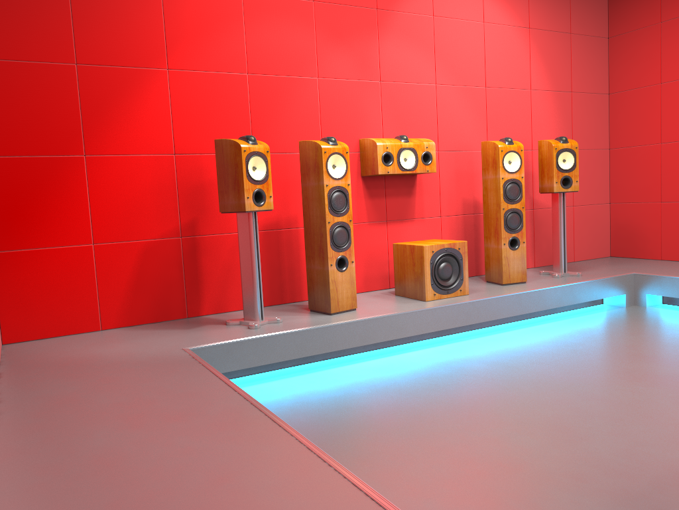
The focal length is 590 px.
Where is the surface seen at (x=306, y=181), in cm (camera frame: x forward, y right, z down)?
(354, -20, -44)

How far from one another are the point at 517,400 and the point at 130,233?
7.58ft

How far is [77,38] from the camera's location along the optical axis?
325 centimetres

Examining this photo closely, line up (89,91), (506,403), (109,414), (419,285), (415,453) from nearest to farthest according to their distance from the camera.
1. (109,414)
2. (415,453)
3. (506,403)
4. (89,91)
5. (419,285)

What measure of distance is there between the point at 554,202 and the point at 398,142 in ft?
4.58

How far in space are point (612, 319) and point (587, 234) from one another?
147 cm

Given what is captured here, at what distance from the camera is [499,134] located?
188 inches

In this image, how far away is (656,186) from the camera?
5.09 metres

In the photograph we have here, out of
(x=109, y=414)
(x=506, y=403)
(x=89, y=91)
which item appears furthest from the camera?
(x=89, y=91)

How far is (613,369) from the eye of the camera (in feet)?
9.77

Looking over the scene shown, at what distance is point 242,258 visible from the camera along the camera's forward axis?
11.0 ft

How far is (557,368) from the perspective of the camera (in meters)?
3.04

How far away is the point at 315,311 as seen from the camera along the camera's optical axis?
3.60 metres

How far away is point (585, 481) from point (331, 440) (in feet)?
3.00

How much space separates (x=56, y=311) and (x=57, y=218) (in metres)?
0.52

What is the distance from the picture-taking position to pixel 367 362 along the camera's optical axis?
3337 mm

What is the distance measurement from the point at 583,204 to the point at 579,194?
0.11m

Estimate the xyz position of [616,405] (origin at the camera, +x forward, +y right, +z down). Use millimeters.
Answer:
(2495, 1174, 637)

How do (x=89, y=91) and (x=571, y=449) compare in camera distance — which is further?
(x=89, y=91)

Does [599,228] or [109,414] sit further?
[599,228]

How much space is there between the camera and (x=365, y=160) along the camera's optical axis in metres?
4.11

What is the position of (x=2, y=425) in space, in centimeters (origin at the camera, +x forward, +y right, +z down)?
(194, -111, 56)

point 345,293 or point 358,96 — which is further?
point 358,96
